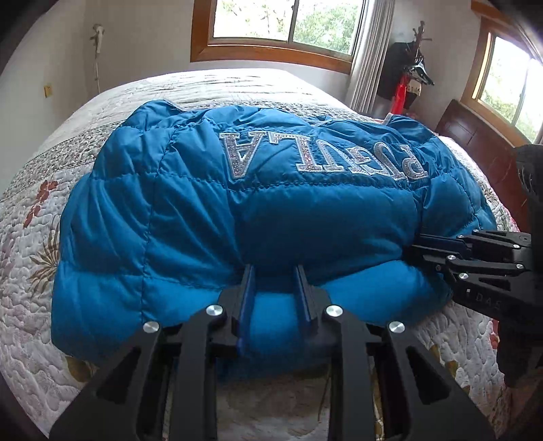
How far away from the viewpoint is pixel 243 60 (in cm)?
129.5

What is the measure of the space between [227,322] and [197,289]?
40mm

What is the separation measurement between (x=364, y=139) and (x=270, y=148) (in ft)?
0.377

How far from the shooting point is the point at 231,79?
1.906ft

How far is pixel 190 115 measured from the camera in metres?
0.170

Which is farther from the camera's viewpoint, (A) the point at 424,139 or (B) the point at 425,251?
(A) the point at 424,139

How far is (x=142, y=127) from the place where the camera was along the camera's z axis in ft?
0.482

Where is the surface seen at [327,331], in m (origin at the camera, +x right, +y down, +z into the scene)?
(0.020, 0.041, 0.069)

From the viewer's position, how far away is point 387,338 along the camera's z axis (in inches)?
2.32

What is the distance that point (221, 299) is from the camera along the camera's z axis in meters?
0.086

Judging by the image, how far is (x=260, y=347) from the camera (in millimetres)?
89

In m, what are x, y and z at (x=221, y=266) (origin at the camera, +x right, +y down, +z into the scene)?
(-0.030, 0.025, 0.118)

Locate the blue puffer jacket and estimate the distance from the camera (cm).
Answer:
(272,204), 12.5 cm

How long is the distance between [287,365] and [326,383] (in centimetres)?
3.5

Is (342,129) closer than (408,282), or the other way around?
(408,282)

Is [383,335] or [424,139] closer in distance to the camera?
[383,335]

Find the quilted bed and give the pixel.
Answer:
(31, 244)

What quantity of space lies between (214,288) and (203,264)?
15mm

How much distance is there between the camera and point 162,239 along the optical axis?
0.108 meters
